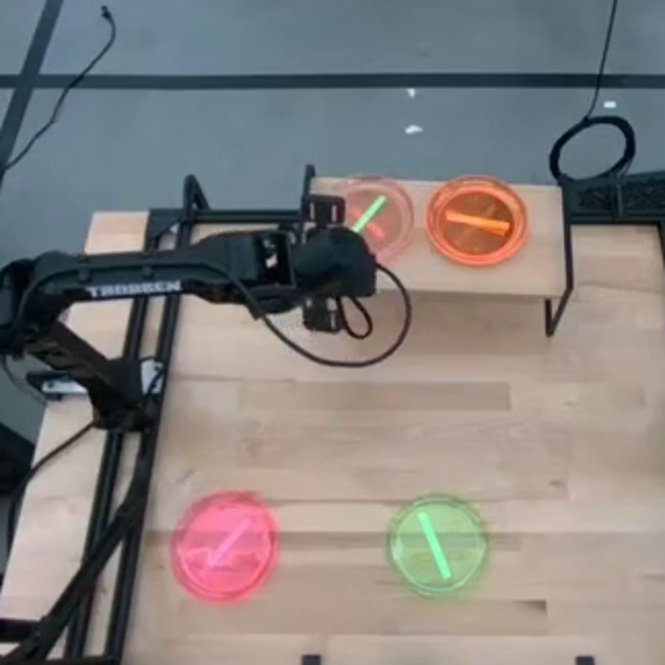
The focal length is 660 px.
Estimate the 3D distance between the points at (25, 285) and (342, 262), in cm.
34.2
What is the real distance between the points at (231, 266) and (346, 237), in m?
0.13
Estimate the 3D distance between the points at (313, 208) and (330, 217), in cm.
2.4
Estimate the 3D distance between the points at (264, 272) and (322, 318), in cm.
17.5
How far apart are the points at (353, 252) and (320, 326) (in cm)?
17.7
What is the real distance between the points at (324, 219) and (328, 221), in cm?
0.6
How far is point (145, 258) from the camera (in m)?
0.68
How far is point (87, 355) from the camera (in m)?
0.83
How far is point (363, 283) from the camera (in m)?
0.82
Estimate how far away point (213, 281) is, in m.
0.68
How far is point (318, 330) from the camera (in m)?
0.88
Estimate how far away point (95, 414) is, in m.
0.95
